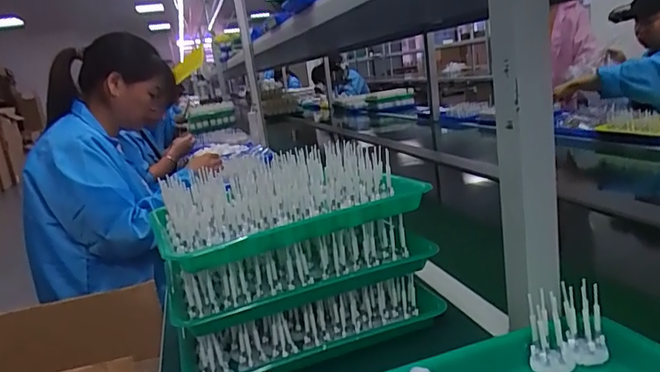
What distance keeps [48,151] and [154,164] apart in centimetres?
104.6

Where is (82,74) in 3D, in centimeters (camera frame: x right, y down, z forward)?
(-64.5, -28.9, 130.2)

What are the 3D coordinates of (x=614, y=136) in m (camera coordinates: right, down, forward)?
(0.860, -0.148, 1.509)

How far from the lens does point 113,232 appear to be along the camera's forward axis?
112.8 centimetres

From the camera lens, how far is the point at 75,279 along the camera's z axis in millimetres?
1170

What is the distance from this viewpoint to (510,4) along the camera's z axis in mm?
445

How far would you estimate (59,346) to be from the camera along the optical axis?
3.596 ft

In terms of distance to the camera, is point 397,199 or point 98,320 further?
point 98,320

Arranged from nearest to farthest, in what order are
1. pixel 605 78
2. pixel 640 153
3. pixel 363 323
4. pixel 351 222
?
pixel 351 222 < pixel 363 323 < pixel 640 153 < pixel 605 78

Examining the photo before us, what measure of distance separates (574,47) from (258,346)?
90.02 inches

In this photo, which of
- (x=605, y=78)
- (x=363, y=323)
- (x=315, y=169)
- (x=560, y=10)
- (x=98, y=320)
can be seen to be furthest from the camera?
(x=560, y=10)

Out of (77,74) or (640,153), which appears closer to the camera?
(77,74)

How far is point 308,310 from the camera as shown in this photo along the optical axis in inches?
24.41

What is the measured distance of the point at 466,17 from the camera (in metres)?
2.007

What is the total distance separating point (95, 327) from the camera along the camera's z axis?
3.589 ft

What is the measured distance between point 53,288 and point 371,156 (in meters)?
0.931

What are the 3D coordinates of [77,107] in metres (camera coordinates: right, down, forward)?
(-0.630, -0.195, 1.248)

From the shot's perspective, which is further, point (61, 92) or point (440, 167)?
point (440, 167)

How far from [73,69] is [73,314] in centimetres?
63.3

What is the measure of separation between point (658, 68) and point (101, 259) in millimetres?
1772

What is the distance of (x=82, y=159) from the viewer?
45.00 inches

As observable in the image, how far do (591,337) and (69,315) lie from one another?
1040 mm

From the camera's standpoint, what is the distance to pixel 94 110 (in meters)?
1.320
